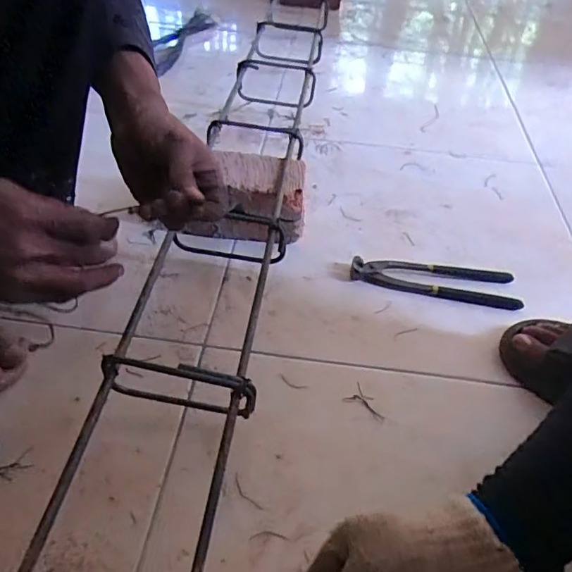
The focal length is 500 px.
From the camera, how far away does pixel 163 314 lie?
0.607 metres

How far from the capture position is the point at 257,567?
16.38 inches

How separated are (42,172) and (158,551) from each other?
39.5cm

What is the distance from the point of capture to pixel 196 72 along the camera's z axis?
3.621 ft

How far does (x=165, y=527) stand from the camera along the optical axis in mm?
438

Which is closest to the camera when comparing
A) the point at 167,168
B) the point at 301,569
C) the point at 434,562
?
the point at 434,562

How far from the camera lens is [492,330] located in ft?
2.028

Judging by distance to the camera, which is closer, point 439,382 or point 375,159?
point 439,382

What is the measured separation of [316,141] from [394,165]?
0.156 meters

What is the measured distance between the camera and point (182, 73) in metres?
1.057

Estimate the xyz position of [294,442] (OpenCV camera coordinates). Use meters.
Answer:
(0.008, 0.158, 0.503)

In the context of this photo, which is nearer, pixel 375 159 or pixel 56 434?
pixel 56 434

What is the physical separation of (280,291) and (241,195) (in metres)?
0.137

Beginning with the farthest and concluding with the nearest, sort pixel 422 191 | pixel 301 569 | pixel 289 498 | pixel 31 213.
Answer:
pixel 422 191 → pixel 289 498 → pixel 301 569 → pixel 31 213

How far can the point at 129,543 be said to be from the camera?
0.426m

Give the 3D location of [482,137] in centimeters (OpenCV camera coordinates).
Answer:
(41.6, -31.4, 105.7)

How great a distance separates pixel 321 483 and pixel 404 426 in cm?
10.9

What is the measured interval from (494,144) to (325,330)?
66.9 centimetres

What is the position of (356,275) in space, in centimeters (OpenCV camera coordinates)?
(9.4, -1.5, 66.6)

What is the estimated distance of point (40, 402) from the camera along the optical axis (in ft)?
1.655

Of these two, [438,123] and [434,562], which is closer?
[434,562]

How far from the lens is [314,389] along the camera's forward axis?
55.1 cm

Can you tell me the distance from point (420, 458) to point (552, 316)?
0.960 feet
